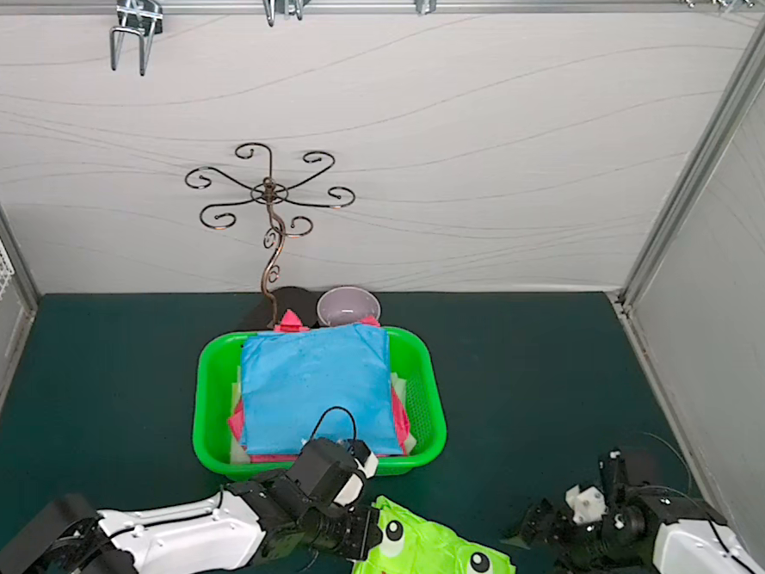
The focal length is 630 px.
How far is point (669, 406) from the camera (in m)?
1.125
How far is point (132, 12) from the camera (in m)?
0.795
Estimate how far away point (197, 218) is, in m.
0.873
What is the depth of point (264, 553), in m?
0.657
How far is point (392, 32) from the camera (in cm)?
87.8
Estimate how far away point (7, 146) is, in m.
1.001
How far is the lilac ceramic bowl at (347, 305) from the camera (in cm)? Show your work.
Endpoints: (314, 305), (380, 305)
Actual size ~ 12.1 cm
Size in the image = 380 - 314 = 66 px
Depth = focal length * actual size / size in the image = 630 * 12.1 / 66 = 115.5 cm
